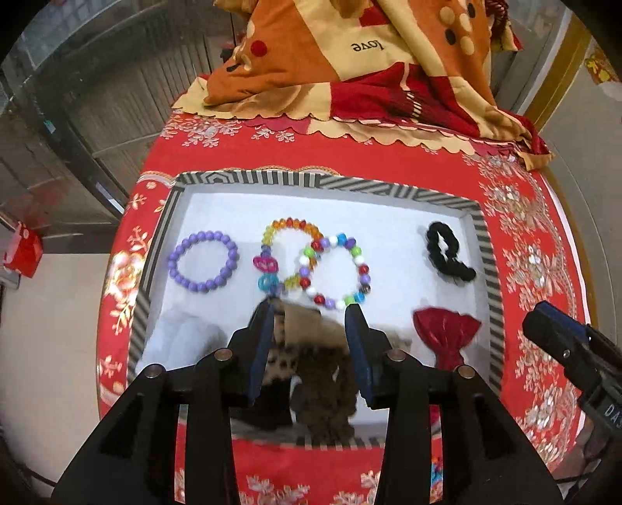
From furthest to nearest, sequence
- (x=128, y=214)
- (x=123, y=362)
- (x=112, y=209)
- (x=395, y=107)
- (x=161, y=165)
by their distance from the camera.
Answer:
1. (x=112, y=209)
2. (x=395, y=107)
3. (x=161, y=165)
4. (x=128, y=214)
5. (x=123, y=362)

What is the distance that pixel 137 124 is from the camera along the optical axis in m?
0.555

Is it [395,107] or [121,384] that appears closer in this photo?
[121,384]

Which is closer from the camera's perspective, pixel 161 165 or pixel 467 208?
pixel 467 208

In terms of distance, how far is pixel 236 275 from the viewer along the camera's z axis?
0.702 feet

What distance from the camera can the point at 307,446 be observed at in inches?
5.11

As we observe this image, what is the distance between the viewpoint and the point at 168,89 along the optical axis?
1.543ft

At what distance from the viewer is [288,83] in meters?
0.295

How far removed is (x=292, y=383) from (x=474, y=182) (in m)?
0.346

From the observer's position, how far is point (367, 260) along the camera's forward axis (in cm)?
22.2

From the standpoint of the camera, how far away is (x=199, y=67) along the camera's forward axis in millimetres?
431

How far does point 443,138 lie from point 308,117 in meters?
0.217

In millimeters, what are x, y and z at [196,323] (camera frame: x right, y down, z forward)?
(-87, 54, 167)

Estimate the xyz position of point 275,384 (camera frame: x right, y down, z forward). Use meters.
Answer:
(-0.023, 0.093, 0.153)

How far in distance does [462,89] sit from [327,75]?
0.237 m

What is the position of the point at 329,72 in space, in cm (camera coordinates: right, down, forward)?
(3.4, -28.7, 29.9)

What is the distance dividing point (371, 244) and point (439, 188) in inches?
5.40

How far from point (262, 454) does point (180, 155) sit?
0.362m

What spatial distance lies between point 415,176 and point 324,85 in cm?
18.8

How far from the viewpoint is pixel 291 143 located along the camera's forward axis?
28.5cm

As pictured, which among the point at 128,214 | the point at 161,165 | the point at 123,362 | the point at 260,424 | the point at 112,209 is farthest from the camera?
the point at 112,209

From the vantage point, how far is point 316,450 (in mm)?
157
